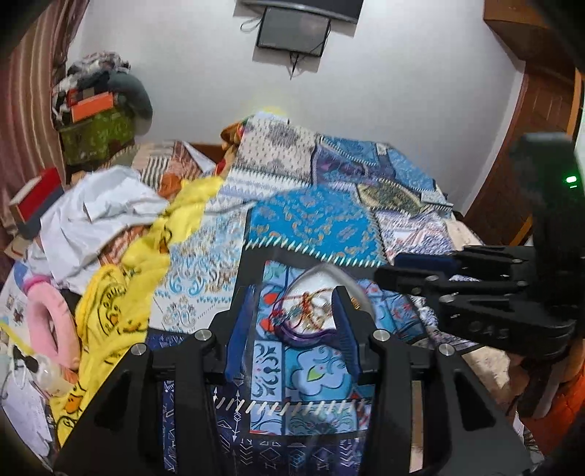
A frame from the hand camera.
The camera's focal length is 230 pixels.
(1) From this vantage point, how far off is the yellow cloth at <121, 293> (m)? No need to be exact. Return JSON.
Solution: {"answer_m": 0.34}
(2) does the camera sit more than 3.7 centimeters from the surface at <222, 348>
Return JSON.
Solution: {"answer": true}
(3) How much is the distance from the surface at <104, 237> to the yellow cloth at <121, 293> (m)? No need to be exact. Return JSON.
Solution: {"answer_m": 0.18}
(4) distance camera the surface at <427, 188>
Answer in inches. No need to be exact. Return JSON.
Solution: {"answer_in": 29}
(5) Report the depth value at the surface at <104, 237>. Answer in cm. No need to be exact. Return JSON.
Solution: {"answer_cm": 41}
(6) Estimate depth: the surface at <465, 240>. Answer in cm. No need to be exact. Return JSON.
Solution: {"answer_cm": 43}
